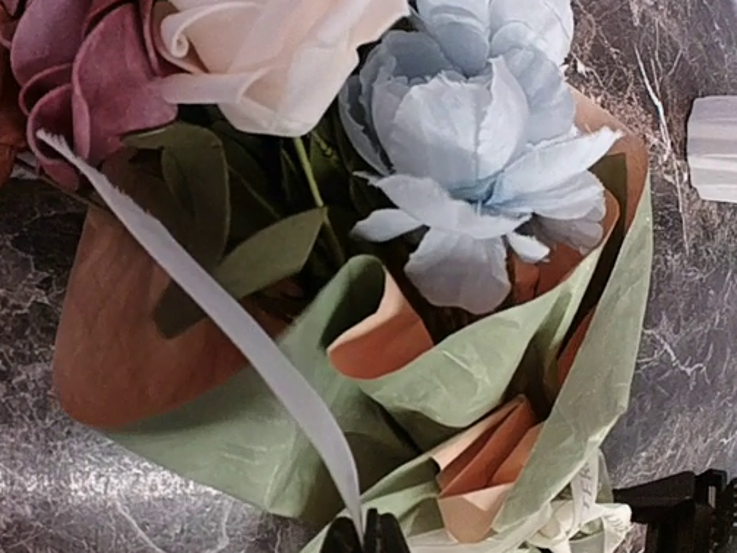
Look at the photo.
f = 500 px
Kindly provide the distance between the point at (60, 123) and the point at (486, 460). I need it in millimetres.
The point at (486, 460) lies at a distance from the point at (60, 123) of about 156 millimetres.
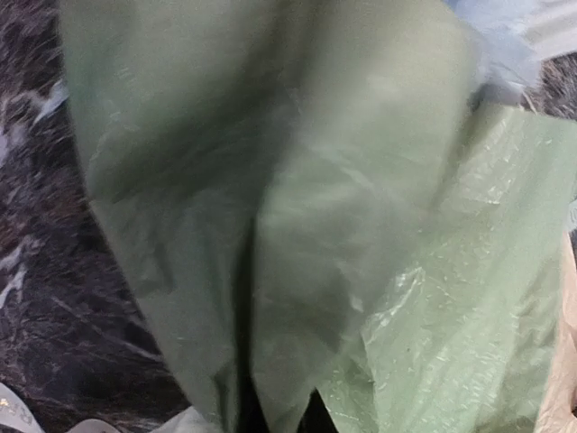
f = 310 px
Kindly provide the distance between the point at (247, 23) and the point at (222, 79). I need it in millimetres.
The point at (222, 79) lies at a distance from the point at (247, 23) of about 25 millimetres.
